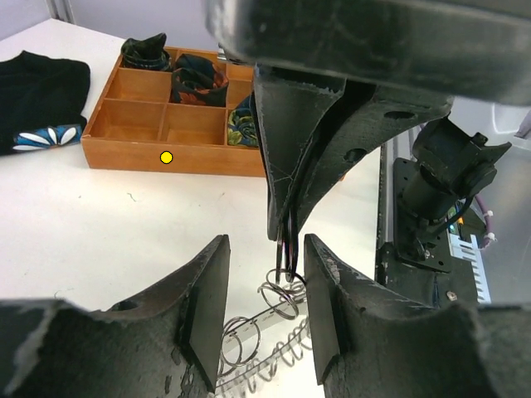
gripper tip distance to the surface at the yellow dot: 11.8 inches.
